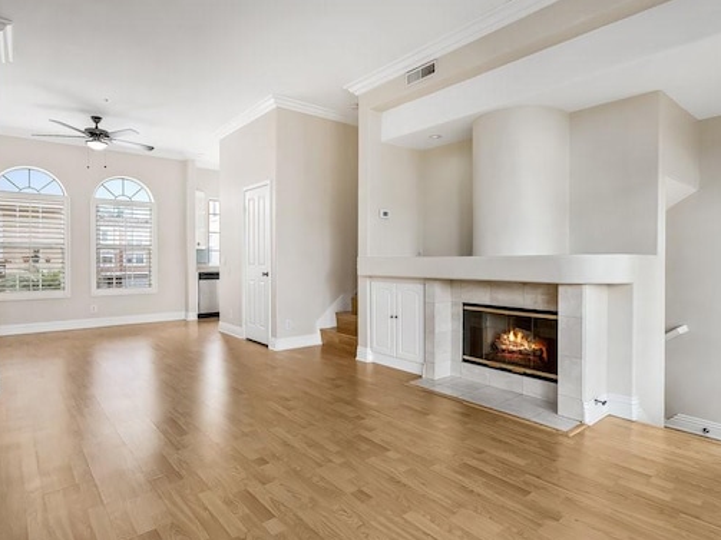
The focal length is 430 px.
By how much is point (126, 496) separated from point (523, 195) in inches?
141

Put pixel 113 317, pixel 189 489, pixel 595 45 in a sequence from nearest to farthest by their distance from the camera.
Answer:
pixel 189 489 < pixel 595 45 < pixel 113 317

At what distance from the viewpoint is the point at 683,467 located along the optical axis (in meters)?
2.35

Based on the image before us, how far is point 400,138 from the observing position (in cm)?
493

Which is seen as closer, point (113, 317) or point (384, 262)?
point (384, 262)

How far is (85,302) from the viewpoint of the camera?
783 centimetres

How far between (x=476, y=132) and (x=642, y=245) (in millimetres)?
1796

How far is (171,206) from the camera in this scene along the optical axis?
8687mm

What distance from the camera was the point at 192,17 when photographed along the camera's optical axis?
3838 mm

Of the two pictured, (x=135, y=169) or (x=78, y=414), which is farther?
(x=135, y=169)

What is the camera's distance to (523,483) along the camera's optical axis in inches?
87.1

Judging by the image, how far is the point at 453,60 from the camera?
398cm

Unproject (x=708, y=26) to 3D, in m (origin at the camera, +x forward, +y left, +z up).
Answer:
(2.55, -2.13, 1.49)

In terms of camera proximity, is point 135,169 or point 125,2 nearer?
point 125,2

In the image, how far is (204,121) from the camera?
6.70 m

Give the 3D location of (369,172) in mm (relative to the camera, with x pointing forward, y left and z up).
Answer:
(5044, -112, 1137)

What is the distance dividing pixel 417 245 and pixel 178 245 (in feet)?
17.8

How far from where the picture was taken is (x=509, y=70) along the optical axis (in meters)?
3.66

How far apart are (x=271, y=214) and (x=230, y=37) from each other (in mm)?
2224

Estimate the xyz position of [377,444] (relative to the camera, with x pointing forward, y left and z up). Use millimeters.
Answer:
(2731, -116, -1130)

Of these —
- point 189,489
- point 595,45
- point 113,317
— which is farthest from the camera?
point 113,317

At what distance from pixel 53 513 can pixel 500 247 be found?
355 centimetres

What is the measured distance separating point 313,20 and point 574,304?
127 inches
